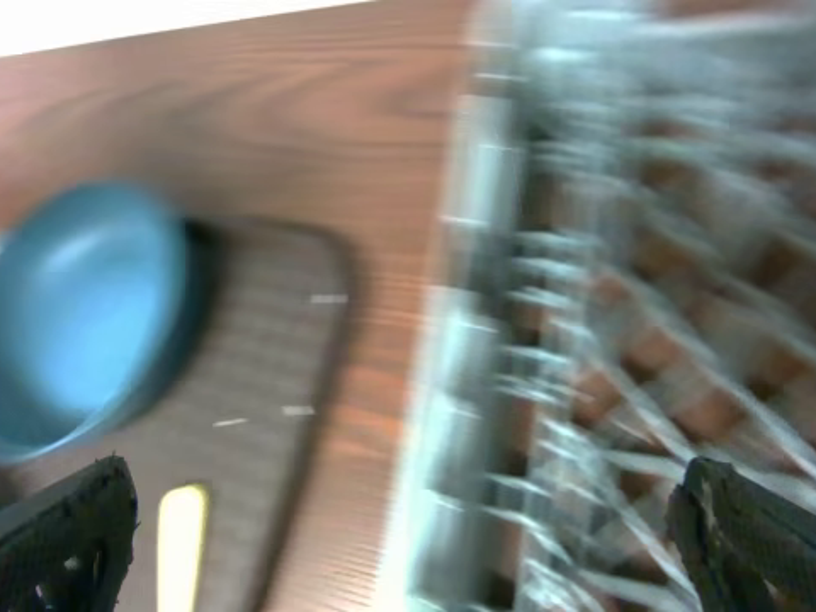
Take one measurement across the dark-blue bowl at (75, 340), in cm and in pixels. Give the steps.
Actual size ≈ 19.0 cm
Edge pixels: (59, 445), (100, 183)
Size in the image = √((100 - 59)² + (445 - 183)²) = 265 px
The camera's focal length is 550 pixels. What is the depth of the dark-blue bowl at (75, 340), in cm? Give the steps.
Depth = focal length · actual size / size in the image = 550 · 19.0 / 265 = 39.4 cm
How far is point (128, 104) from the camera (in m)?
0.506
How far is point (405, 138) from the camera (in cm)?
38.5
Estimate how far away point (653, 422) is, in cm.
26.3
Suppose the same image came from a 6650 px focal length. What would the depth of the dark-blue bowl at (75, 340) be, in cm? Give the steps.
Depth = focal length · actual size / size in the image = 6650 · 19.0 / 265 = 476.8 cm
